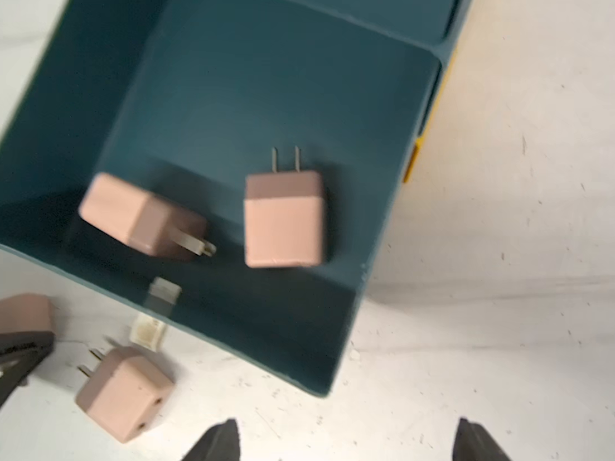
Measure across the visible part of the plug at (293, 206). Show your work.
True span ≈ 4.1 cm
Edges: (244, 208), (324, 206)
Apparent span = √((324 - 244)² + (208 - 206)²) = 80 px
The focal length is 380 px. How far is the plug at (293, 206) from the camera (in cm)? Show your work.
Depth = focal length × true span / apparent span = 380 × 4.1 / 80 = 19.5 cm
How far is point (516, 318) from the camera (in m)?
0.271
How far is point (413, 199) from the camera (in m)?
0.294
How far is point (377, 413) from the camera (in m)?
0.261
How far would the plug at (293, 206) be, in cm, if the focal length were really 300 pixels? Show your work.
Depth = focal length × true span / apparent span = 300 × 4.1 / 80 = 15.4 cm
